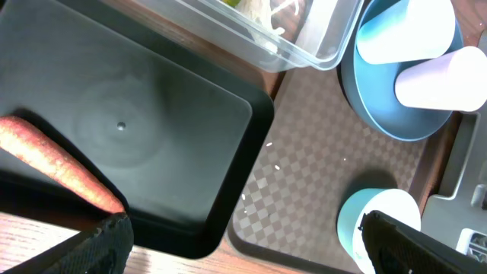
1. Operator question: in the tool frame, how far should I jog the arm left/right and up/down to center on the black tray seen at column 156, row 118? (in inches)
left 3.7 inches, down 1.0 inches
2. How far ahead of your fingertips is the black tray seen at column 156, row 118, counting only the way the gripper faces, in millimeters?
172 millimeters
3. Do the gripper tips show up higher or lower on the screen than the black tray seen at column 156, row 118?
lower
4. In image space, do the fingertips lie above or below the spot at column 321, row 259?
above
